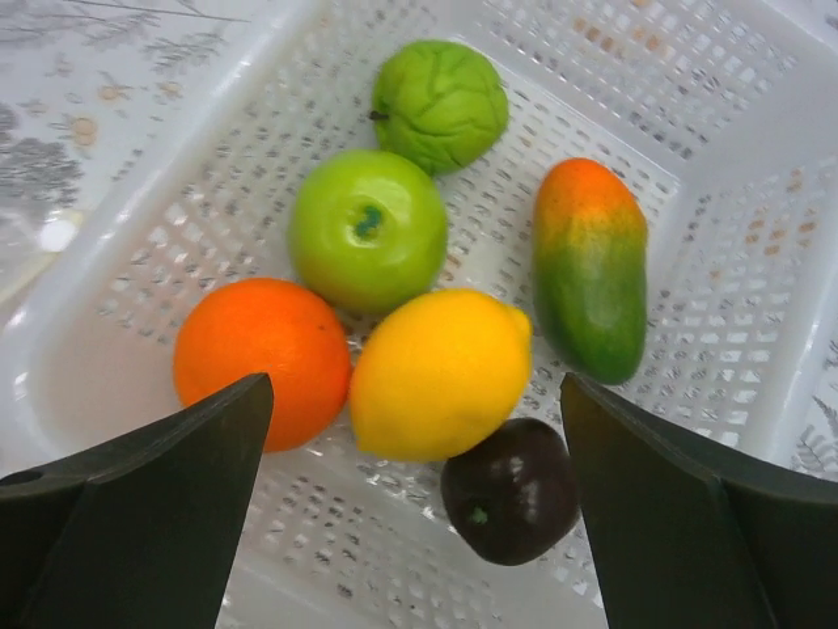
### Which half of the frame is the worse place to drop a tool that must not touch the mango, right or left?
right

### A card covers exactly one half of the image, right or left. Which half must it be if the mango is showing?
left

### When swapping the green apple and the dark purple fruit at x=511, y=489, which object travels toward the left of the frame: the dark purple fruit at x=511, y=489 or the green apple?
the dark purple fruit

